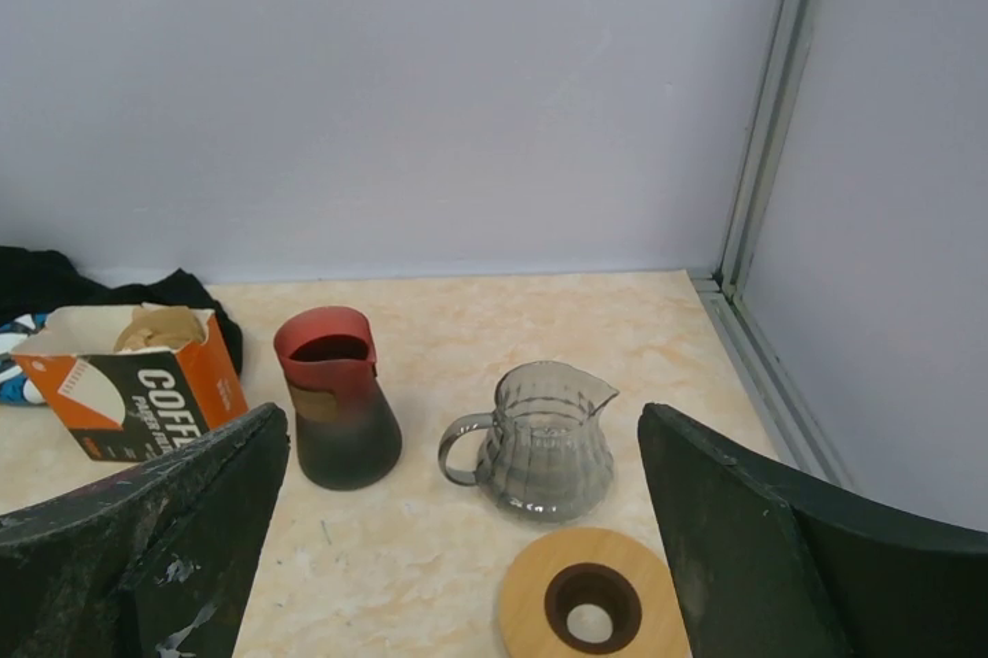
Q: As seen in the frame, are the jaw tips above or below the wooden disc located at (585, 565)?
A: above
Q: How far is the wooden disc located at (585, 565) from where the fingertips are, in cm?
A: 29.6 cm
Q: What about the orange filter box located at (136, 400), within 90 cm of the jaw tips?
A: yes
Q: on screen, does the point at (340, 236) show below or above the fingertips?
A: above
